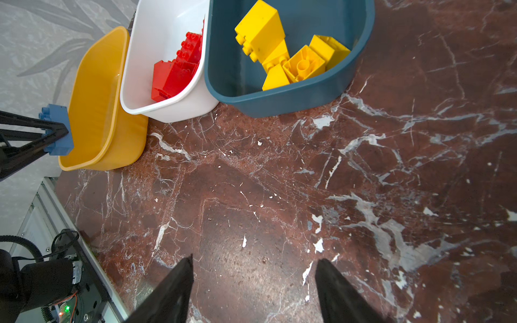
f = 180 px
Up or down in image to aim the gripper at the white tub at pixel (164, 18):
Up.
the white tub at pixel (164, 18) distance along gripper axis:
0.366 m.
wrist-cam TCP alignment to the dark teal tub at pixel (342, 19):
0.110 m to the right; 0.133 m up.
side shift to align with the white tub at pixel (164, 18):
0.161 m to the left.
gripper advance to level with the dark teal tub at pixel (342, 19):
0.201 m.
